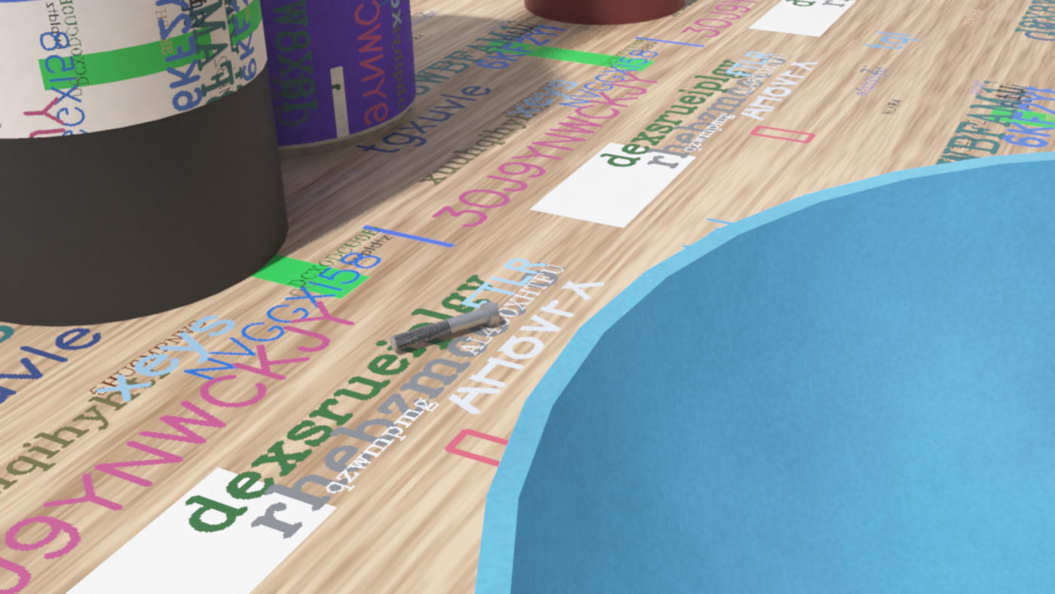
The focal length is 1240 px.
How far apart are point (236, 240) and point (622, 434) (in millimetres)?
140

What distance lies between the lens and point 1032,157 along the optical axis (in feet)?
0.594

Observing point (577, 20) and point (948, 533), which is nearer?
point (948, 533)

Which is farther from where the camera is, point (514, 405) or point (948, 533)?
point (514, 405)

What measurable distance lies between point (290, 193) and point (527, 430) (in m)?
0.191

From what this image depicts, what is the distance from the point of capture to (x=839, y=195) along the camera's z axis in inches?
6.73

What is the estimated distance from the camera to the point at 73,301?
244 mm

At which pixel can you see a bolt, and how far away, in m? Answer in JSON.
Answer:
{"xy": [447, 326], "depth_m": 0.237}

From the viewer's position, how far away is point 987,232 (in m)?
0.180

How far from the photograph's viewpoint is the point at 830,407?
6.57 inches

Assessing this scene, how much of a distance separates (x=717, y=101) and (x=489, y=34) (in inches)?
3.78

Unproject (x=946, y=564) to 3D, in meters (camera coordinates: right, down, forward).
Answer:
(0.055, 0.035, 0.164)

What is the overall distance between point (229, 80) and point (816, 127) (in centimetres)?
16.1

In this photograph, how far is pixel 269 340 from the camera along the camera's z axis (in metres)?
0.240

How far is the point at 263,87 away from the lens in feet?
0.853

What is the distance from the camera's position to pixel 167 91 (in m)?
0.234

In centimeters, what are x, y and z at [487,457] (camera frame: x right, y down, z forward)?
(-0.7, 2.7, 20.5)

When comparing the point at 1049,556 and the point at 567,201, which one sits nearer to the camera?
the point at 1049,556
